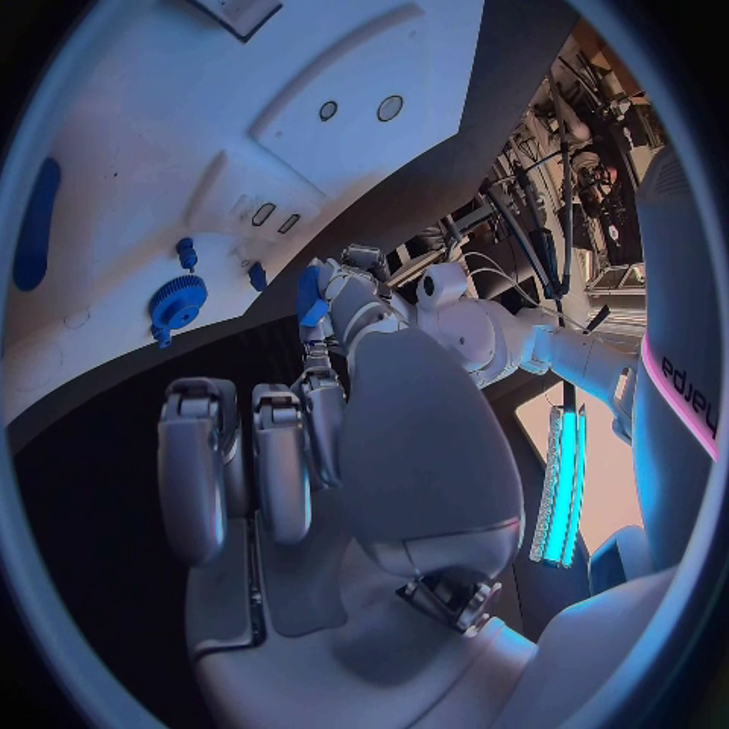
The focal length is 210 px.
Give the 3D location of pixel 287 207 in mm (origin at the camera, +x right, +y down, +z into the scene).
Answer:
(-62, -110, 152)

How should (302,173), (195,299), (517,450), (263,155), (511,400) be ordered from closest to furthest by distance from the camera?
(263,155) < (302,173) < (195,299) < (517,450) < (511,400)

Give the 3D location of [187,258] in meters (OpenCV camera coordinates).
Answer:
(-0.127, -0.063, 0.112)

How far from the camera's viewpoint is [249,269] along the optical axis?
0.214 meters

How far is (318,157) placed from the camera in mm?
118

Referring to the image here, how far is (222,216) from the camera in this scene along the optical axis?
0.112m

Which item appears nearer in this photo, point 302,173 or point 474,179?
point 302,173

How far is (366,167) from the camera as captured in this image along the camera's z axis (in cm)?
16.0

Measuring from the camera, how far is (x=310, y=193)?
0.509ft

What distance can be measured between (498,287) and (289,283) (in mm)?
1336

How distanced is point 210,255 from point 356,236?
0.246 meters

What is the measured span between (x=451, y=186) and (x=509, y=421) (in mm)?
2431

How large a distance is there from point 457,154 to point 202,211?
31.3 centimetres

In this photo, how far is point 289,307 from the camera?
0.509 metres

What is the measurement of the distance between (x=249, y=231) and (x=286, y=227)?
0.040 meters

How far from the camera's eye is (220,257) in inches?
6.28

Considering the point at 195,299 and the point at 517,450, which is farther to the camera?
the point at 517,450

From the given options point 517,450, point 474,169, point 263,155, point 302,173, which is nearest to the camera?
point 263,155

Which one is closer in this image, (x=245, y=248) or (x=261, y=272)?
(x=245, y=248)

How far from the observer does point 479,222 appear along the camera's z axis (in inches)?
40.51

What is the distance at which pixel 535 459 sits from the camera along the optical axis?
1503mm

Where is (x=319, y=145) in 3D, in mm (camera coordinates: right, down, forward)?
(-27, -121, 108)

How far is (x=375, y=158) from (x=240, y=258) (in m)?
0.148
